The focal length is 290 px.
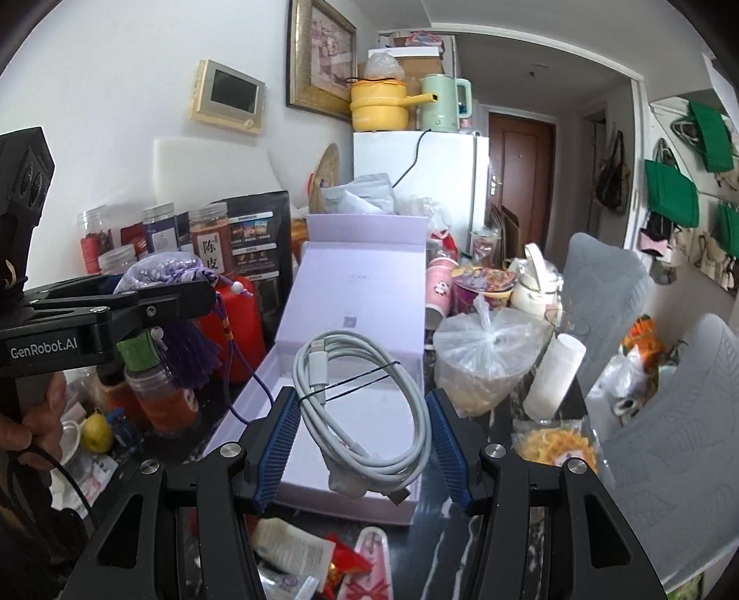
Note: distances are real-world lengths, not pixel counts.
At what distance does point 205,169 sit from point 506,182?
3751mm

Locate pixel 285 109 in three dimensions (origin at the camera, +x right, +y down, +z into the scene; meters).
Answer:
(-0.247, -0.580, 0.716)

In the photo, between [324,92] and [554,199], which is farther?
[554,199]

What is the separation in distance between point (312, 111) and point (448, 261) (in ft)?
2.27

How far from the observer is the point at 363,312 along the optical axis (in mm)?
447

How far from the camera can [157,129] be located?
36.7 centimetres

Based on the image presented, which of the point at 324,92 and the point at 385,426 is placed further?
the point at 324,92

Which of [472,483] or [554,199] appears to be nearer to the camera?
[472,483]

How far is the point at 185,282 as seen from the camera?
121 millimetres

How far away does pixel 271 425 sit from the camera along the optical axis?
0.08m

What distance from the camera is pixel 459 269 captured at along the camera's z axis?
0.60 m

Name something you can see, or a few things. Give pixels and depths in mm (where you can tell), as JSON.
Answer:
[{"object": "tied plastic bag", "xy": [488, 358], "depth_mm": 335}, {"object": "pouch", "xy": [162, 273], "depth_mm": 132}, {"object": "coiled white charging cable", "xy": [360, 419]}, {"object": "waffle packet", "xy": [558, 447], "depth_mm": 240}, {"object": "paper roll", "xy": [554, 377], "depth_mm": 315}]

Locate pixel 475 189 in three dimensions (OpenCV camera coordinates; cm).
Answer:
(38.6, -40.7, 96.1)

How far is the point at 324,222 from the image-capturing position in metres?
0.53

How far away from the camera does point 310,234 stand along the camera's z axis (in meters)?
0.55

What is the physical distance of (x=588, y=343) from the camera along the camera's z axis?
1.738ft

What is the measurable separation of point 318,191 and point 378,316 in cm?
43.1

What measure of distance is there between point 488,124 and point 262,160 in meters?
3.56
